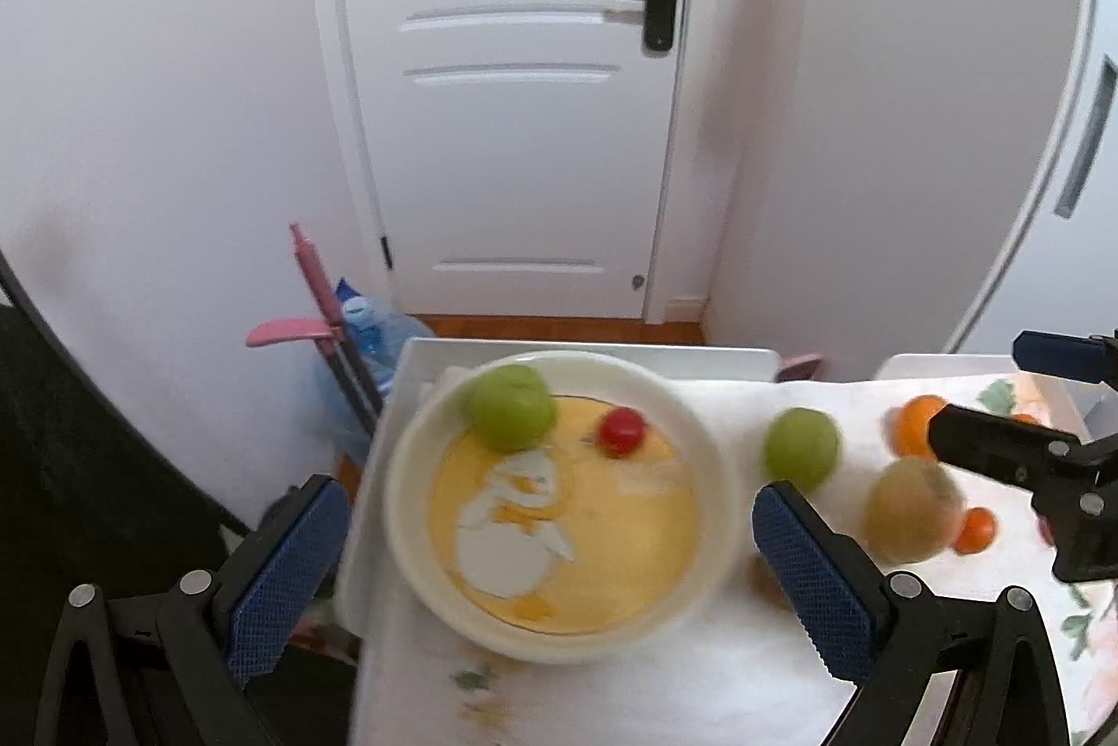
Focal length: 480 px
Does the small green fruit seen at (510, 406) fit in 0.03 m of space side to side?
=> No
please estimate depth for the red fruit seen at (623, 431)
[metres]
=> 0.285
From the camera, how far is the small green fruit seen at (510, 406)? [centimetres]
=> 27.0
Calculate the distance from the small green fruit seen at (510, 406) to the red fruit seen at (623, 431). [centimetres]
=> 7.0
